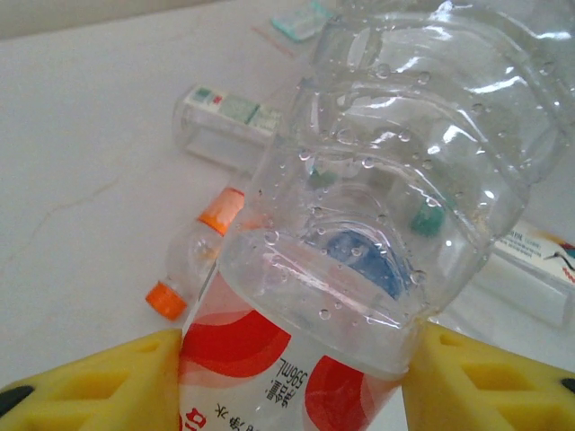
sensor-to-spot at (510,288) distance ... 33.4 cm
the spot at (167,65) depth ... 46.0 cm
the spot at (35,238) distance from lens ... 32.4 cm
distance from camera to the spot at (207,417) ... 8.4 cm
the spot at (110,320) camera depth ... 29.3 cm
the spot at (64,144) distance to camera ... 38.1 cm
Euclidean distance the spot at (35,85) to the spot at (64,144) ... 10.8 cm
